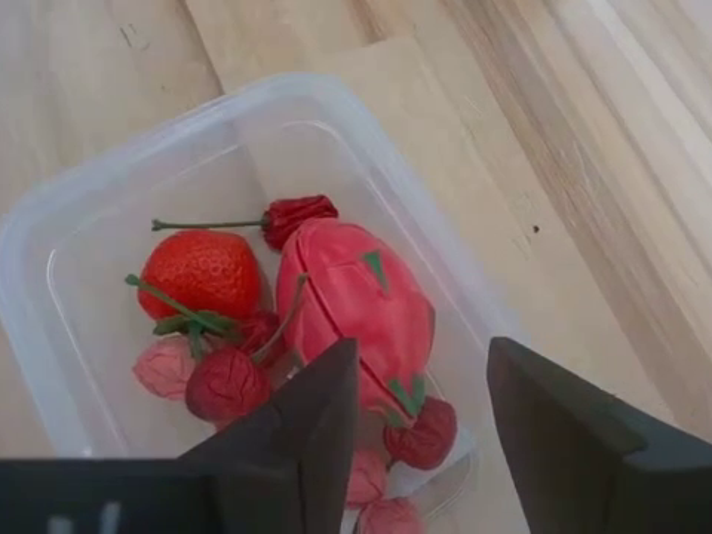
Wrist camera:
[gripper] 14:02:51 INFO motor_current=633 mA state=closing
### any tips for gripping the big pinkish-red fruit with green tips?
Close the jaws gently around its middle and lift straight up so it clears the container walls.

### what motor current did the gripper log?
The log shows a motor current of 633 mA.

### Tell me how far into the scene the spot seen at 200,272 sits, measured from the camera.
About 160 mm from the camera.

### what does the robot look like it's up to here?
picking fake fruit from a bin

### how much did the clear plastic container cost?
Can't tell the price of the container from a photo.

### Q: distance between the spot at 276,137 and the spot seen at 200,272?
I get 80 mm.

